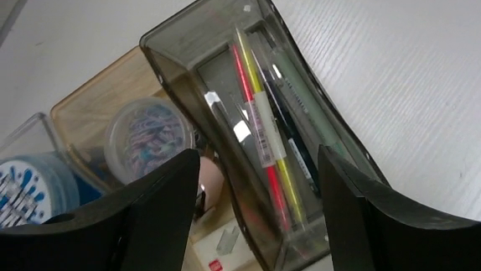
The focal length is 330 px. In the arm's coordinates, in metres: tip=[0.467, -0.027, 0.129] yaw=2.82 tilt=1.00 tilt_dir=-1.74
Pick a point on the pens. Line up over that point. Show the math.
Pens: at (266, 148)
Going straight down, the gripper lands at: (293, 152)
Gap right in the picture ≈ -0.017 m
Gap up in the picture ≈ 0.004 m
Picture right, in the arm's axes = (cos(yaw), sin(yaw)) = (cos(2.82), sin(2.82)) = (-0.949, 0.316)
Picture up, in the arm's axes = (-sin(yaw), cos(yaw)) = (-0.316, -0.949)
Move = gap right * picture right + gap up * picture up = -0.017 * (-0.949, 0.316) + 0.004 * (-0.316, -0.949) = (0.015, -0.009) m
New position = tip + move = (0.467, -0.027) + (0.015, -0.009) = (0.482, -0.036) m
Length of the move = sqrt(0.015^2 + (-0.009)^2) = 0.017 m
Lined up before moving (within 0.02 m)? 0.017 < 0.02, so yes
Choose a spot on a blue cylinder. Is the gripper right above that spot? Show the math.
Blue cylinder: at (28, 181)
Going straight down, the gripper lands at: (293, 152)
Gap right in the picture ≈ -0.150 m
Gap up in the picture ≈ -0.015 m
Picture right, in the arm's axes = (cos(yaw), sin(yaw)) = (cos(2.82), sin(2.82)) = (-0.949, 0.316)
Picture up, in the arm's axes = (-sin(yaw), cos(yaw)) = (-0.316, -0.949)
Move = gap right * picture right + gap up * picture up = -0.150 * (-0.949, 0.316) + (-0.015) * (-0.316, -0.949) = (0.147, -0.033) m
New position = tip + move = (0.467, -0.027) + (0.147, -0.033) = (0.614, -0.060) m
Length of the move = sqrt(0.147^2 + (-0.033)^2) = 0.151 m
Lined up (within 0.02 m)? 0.151 >= 0.02, so no
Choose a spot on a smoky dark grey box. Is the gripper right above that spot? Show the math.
Smoky dark grey box: at (201, 34)
Going straight down, the gripper lands at: (293, 152)
Gap right in the picture ≈ -0.055 m
Gap up in the picture ≈ 0.080 m
Picture right, in the arm's axes = (cos(yaw), sin(yaw)) = (cos(2.82), sin(2.82)) = (-0.949, 0.316)
Picture up, in the arm's axes = (-sin(yaw), cos(yaw)) = (-0.316, -0.949)
Move = gap right * picture right + gap up * picture up = -0.055 * (-0.949, 0.316) + 0.080 * (-0.316, -0.949) = (0.027, -0.093) m
New position = tip + move = (0.467, -0.027) + (0.027, -0.093) = (0.494, -0.120) m
Length of the move = sqrt(0.027^2 + (-0.093)^2) = 0.097 m
Lined up (within 0.02 m)? 0.097 >= 0.02, so no
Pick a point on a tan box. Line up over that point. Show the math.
Tan box: at (92, 106)
Going straight down, the gripper lands at: (293, 152)
Gap right in the picture ≈ -0.120 m
Gap up in the picture ≈ 0.032 m
Picture right, in the arm's axes = (cos(yaw), sin(yaw)) = (cos(2.82), sin(2.82)) = (-0.949, 0.316)
Picture up, in the arm's axes = (-sin(yaw), cos(yaw)) = (-0.316, -0.949)
Move = gap right * picture right + gap up * picture up = -0.120 * (-0.949, 0.316) + 0.032 * (-0.316, -0.949) = (0.104, -0.068) m
New position = tip + move = (0.467, -0.027) + (0.104, -0.068) = (0.571, -0.095) m
Length of the move = sqrt(0.104^2 + (-0.068)^2) = 0.124 m
Lined up before moving (within 0.02 m)? 0.124 >= 0.02, so no
